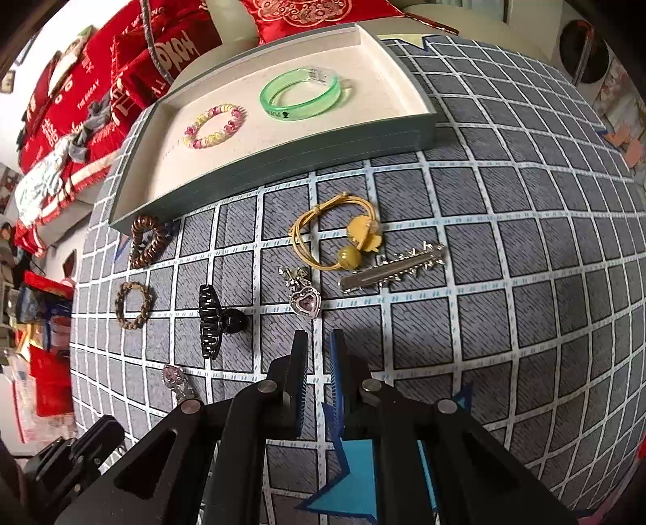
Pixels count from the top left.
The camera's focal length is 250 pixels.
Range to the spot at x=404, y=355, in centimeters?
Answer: Its depth is about 12.4 centimeters.
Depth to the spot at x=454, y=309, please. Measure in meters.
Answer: 0.123 meters from the camera.
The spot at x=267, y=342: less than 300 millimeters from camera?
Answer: yes
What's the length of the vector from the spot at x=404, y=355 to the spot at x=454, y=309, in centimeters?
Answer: Estimated: 3.9 centimeters.
